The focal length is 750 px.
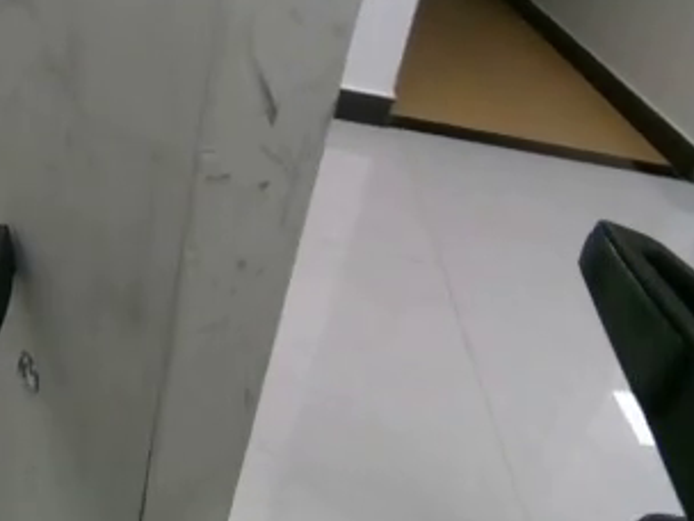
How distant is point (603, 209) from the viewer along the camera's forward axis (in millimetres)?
1869

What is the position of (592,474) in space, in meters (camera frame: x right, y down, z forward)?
(0.347, 0.309, 1.106)

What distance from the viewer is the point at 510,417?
1157mm

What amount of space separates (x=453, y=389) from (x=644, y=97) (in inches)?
55.45

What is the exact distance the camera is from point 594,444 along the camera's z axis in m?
1.162

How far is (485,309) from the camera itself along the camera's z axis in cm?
138.0

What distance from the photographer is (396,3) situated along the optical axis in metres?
1.787

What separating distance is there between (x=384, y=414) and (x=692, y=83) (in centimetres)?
144.4

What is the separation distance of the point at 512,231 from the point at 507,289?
8.95 inches

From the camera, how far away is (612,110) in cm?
235.8

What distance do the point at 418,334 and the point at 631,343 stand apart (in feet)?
3.745

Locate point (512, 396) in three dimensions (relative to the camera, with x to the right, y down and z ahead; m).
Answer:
(0.254, 0.215, 1.201)

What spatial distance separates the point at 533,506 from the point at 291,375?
14.65 inches

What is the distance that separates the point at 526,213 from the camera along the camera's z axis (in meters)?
1.743

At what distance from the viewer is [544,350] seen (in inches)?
52.28

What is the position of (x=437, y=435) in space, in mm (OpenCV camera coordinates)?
(124, 250, 1074)

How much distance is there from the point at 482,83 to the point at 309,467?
1.579 metres

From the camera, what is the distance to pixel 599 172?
2058mm
